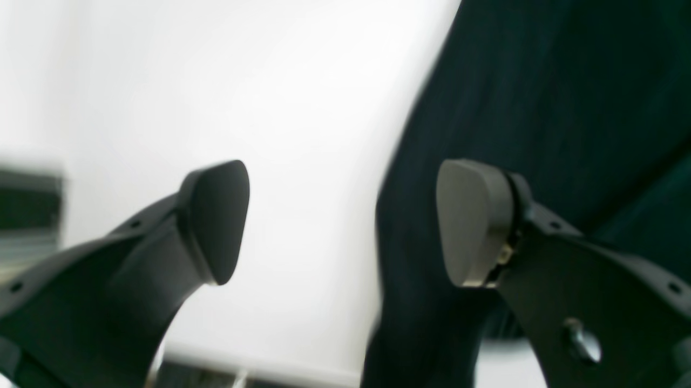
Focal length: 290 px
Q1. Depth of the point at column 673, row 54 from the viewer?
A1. The point at column 673, row 54 is at a depth of 21.7 centimeters.

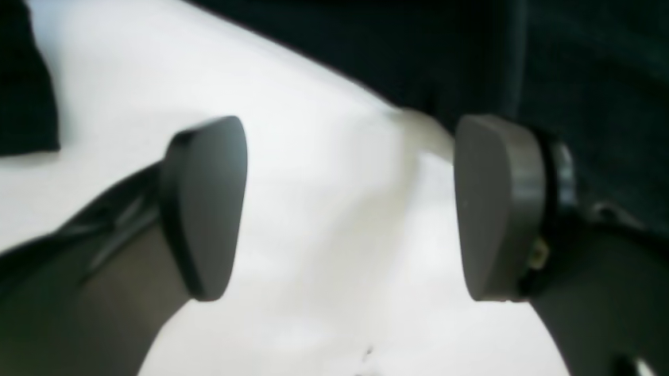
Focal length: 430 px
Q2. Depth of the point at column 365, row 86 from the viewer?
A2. The point at column 365, row 86 is at a depth of 14.5 centimeters.

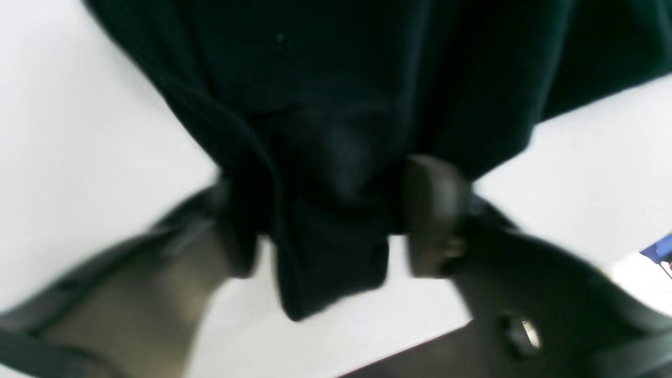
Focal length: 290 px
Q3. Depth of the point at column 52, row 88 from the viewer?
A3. The point at column 52, row 88 is at a depth of 10.7 centimeters.

